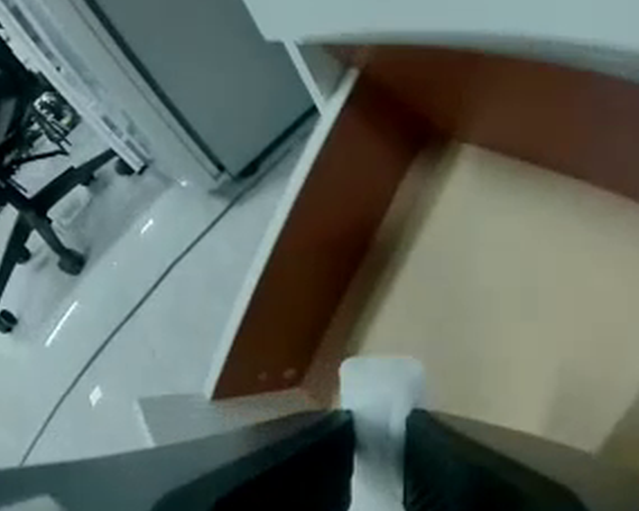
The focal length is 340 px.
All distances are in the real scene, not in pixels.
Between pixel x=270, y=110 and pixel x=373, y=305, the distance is 495 millimeters.
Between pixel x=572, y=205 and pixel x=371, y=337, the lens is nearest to pixel x=572, y=205.
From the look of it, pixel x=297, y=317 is 265 millimeters from the camera.
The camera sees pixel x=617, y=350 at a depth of 133 millimeters.
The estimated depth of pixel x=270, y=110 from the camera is 619 millimeters.
